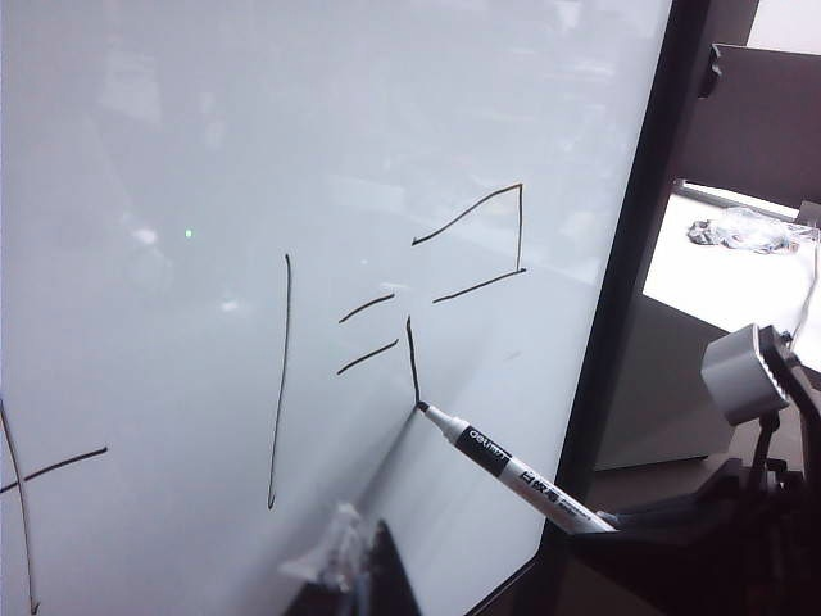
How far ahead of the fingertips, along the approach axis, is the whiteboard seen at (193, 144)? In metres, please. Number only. 0.13
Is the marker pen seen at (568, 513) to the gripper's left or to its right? right
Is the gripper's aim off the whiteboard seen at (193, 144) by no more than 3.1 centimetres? no
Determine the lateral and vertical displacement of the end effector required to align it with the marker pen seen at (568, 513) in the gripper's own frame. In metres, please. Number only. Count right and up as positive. 0.08, -0.15
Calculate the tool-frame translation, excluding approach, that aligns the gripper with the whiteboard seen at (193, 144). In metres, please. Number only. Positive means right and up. -0.07, 0.03
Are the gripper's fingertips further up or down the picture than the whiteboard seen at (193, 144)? down
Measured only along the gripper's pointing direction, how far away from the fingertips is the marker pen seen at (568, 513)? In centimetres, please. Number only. 14
